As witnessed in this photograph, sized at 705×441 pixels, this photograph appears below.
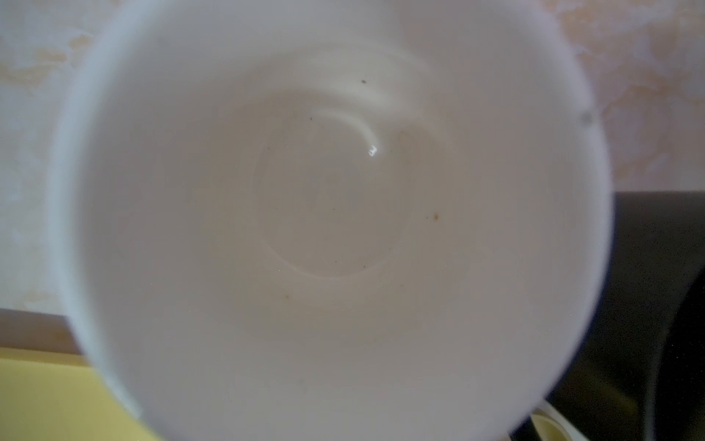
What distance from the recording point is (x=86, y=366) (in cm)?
13.3

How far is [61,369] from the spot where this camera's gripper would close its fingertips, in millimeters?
158

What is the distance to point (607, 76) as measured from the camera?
15.1cm

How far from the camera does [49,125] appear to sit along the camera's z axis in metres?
0.128

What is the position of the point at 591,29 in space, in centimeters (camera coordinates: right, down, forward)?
(15.0, -10.1, 14.8)

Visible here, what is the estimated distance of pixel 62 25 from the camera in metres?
0.126

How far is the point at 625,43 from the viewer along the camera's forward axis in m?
0.150

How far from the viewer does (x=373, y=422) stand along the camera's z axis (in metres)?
0.058

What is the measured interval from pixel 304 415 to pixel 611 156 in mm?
215

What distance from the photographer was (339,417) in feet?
0.197

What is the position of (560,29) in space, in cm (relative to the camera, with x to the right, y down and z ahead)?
(13.0, -10.0, 14.6)

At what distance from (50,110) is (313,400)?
0.604 feet

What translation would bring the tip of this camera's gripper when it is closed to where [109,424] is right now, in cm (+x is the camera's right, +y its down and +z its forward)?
(-12.7, 6.1, 4.2)

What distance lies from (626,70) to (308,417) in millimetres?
240

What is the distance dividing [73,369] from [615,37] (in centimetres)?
35.9

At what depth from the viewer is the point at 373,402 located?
6.3cm

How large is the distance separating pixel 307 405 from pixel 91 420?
162mm

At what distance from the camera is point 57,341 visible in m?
0.133

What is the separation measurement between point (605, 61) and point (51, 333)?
351 millimetres

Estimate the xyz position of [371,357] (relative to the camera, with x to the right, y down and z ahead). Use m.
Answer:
(0.009, 0.042, 0.076)
